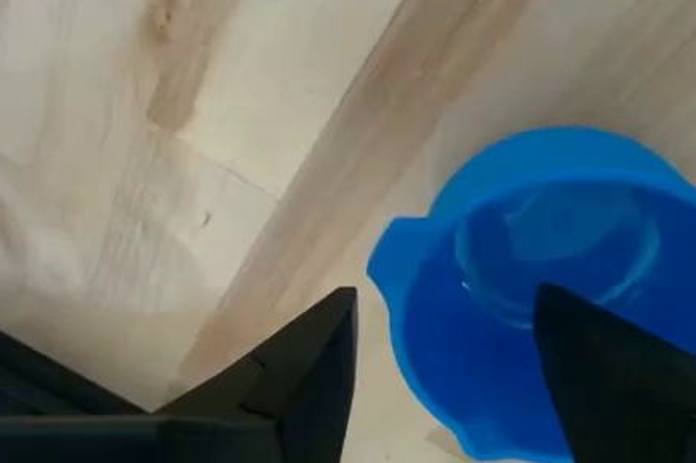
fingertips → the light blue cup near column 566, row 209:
5.4 centimetres
